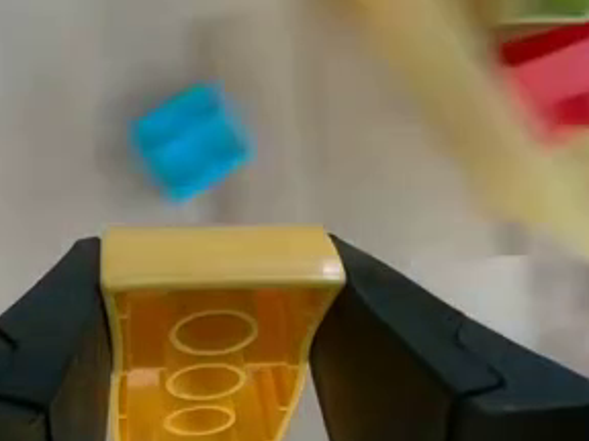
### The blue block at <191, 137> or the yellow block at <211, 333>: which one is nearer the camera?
the yellow block

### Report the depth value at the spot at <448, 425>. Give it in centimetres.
6.7 centimetres

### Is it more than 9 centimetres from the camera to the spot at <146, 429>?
yep

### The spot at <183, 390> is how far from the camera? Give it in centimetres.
10.8 centimetres

